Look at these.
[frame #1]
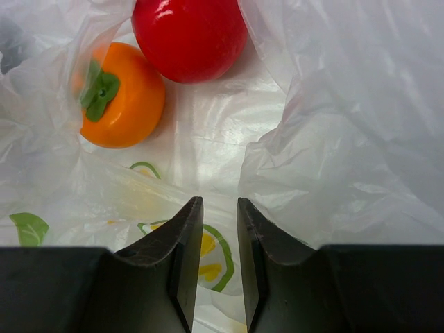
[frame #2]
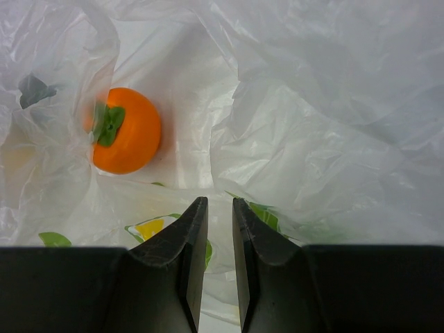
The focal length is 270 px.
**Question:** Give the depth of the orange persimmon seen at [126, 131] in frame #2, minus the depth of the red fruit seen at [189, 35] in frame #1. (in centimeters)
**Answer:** 7.8

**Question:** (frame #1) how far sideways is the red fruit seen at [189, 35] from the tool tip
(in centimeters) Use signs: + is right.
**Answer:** -1.9

